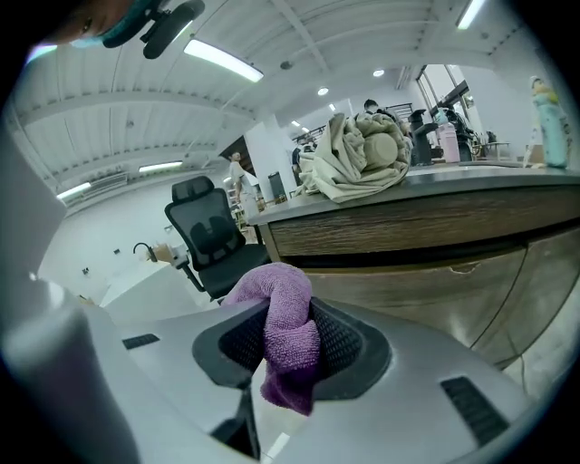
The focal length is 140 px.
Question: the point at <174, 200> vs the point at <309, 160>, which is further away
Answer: point at <174, 200>

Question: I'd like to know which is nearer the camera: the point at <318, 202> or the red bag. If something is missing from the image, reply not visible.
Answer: not visible

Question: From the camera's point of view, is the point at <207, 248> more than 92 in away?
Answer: no

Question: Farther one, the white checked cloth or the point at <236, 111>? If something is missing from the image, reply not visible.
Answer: not visible

